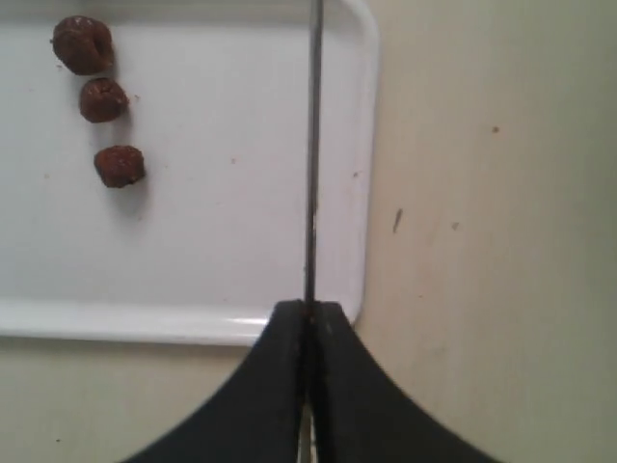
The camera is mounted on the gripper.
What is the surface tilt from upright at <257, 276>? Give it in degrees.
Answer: 90
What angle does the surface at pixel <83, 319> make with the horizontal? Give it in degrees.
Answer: 27
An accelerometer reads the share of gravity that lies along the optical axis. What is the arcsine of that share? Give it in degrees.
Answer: 78
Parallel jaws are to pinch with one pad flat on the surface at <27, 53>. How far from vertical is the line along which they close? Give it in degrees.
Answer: 5
